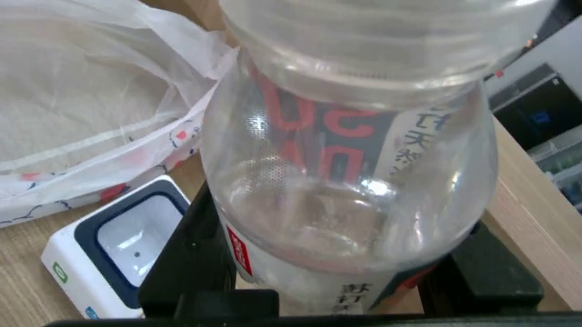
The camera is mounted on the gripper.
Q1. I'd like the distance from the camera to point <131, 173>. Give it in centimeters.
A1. 31.4 centimeters.

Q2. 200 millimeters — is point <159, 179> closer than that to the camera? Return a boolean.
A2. False

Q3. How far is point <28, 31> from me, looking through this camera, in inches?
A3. 12.4 inches.

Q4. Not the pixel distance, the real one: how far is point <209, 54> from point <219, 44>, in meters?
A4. 0.021 meters.

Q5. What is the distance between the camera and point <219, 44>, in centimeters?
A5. 38.8 centimeters.

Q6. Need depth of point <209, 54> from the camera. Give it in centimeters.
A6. 38.0 centimeters.

